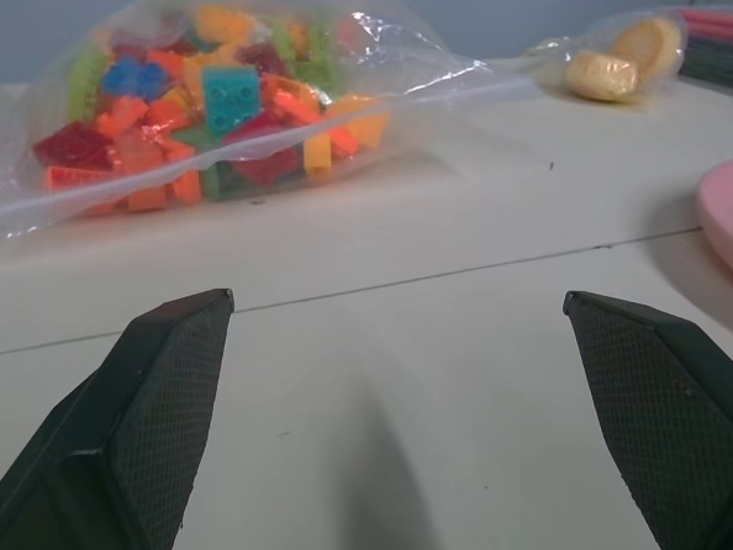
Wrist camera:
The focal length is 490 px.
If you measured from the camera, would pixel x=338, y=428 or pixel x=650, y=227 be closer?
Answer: pixel x=338, y=428
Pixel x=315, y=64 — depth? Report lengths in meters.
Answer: 0.265
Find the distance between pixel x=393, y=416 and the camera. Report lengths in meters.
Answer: 0.157
